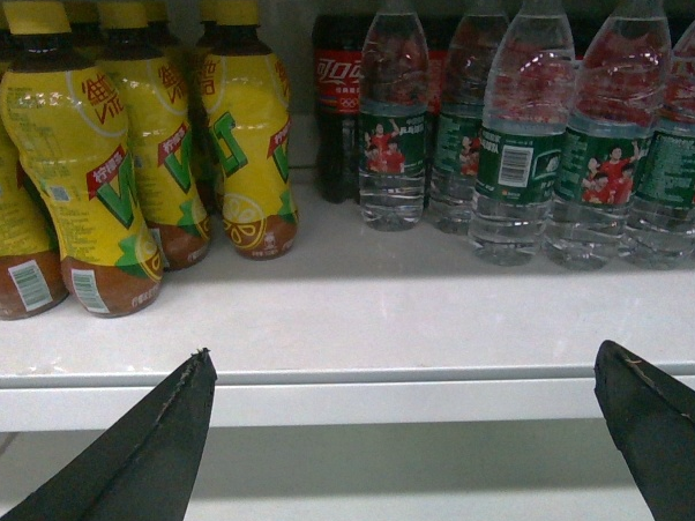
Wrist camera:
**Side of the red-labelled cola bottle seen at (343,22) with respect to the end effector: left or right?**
The red-labelled cola bottle seen at (343,22)? left.

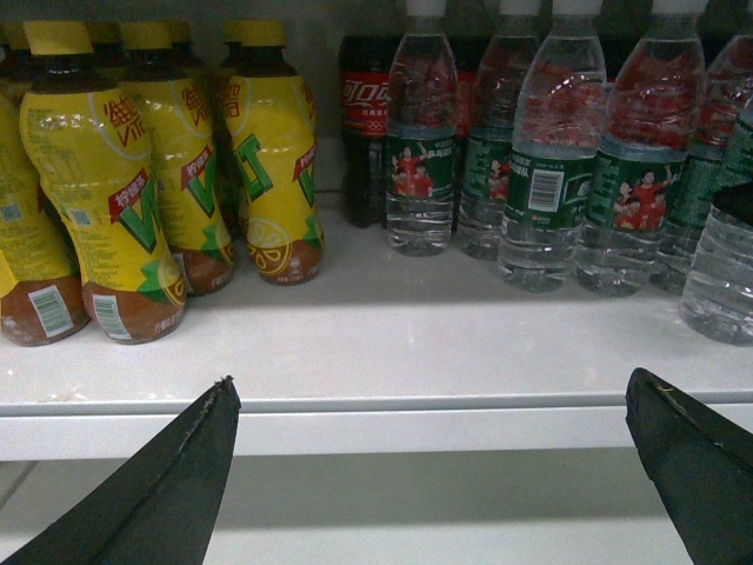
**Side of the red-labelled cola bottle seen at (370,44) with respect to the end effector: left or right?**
The red-labelled cola bottle seen at (370,44)? left.

